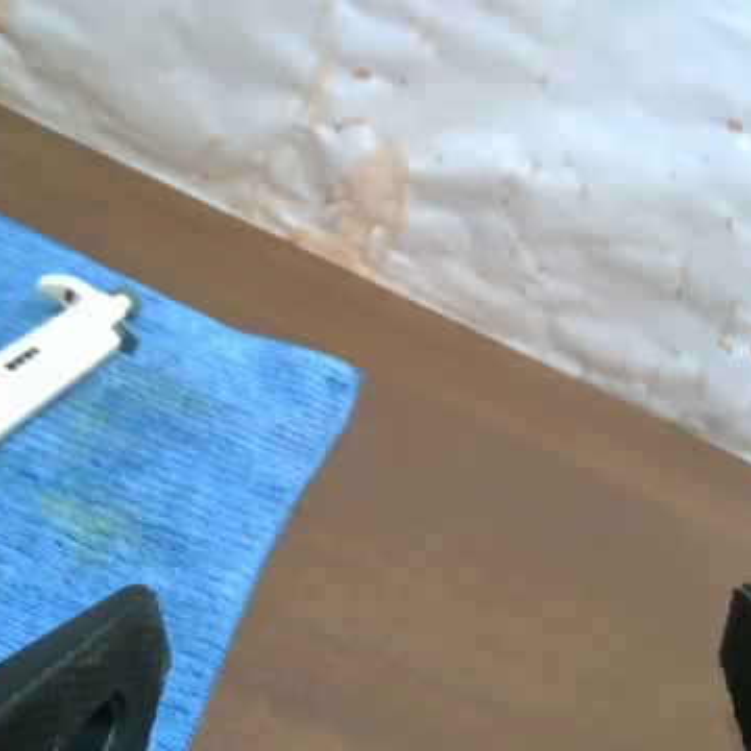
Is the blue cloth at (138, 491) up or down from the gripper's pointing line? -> Move down.
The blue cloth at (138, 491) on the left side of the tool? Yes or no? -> Yes
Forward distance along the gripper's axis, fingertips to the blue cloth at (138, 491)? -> Close to 17.3 centimeters.
